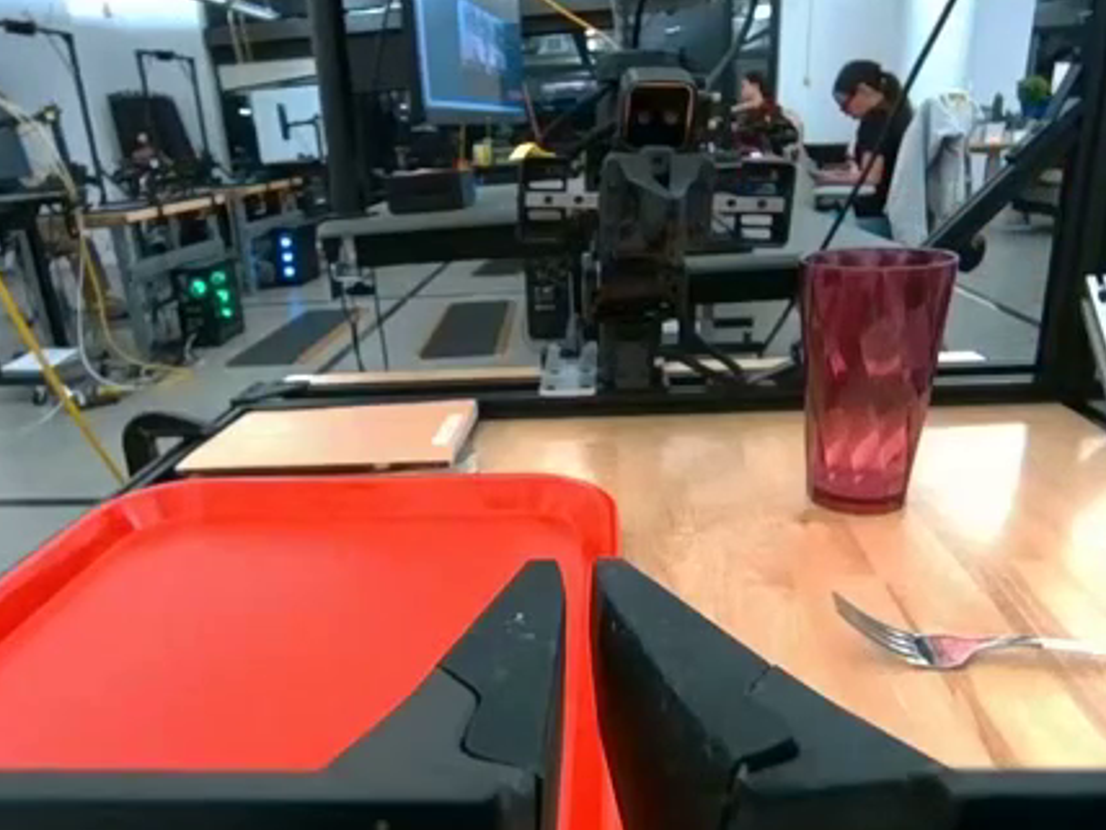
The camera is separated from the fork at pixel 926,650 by 15.8 inches.
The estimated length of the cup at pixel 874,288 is 6.6 inches.
